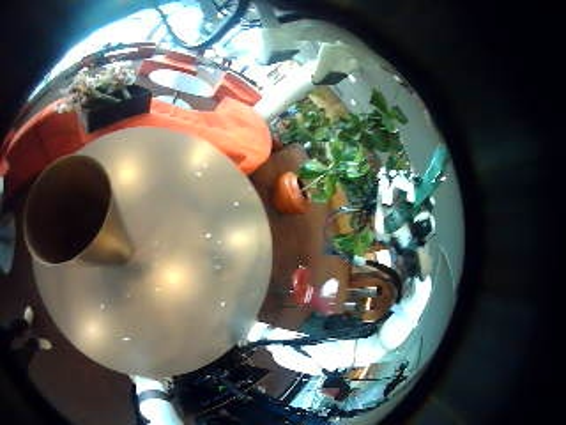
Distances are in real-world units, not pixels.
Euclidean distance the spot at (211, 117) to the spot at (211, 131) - 70.8 centimetres.
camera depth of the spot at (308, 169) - 81.9 centimetres.
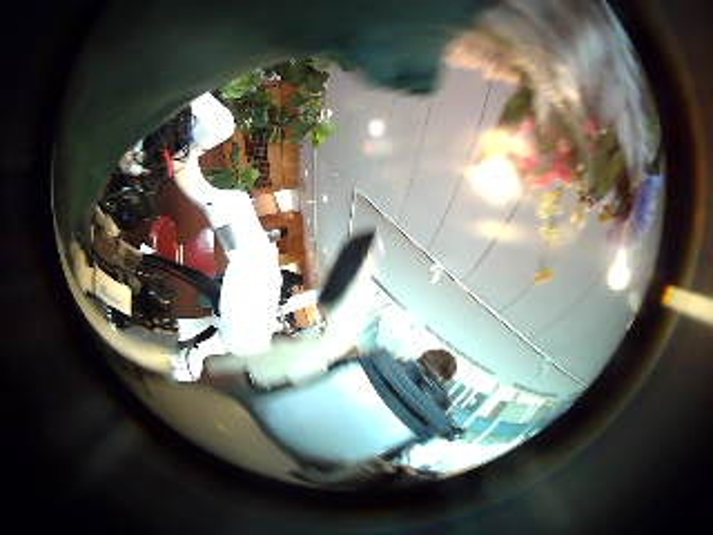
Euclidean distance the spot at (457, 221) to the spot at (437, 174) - 51.3 centimetres.
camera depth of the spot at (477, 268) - 129.9 centimetres.
